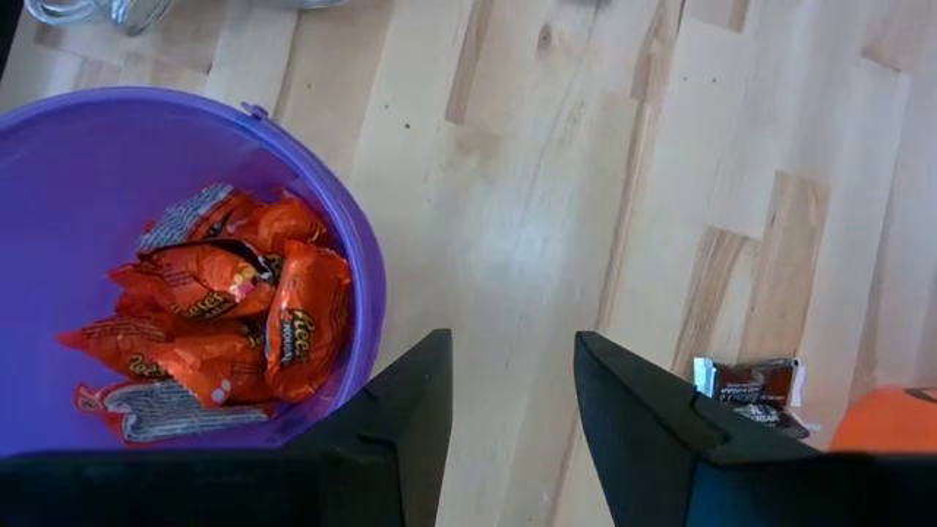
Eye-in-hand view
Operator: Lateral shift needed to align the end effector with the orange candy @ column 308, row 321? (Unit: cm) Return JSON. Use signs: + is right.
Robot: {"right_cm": -8.0}
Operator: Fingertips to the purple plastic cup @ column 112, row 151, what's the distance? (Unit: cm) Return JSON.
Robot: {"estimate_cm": 17.1}
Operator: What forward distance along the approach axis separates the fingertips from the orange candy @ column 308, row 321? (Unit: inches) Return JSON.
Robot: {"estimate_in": 3.3}
